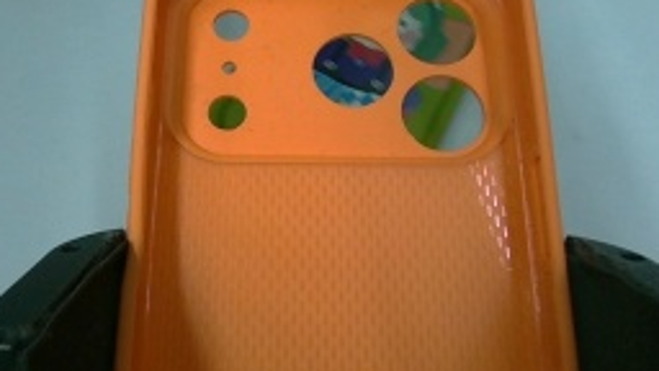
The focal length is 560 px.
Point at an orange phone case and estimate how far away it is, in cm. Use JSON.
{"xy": [348, 369], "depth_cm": 8.7}
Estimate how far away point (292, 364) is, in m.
0.09
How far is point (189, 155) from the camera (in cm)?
9.6
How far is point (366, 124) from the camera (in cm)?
9.8
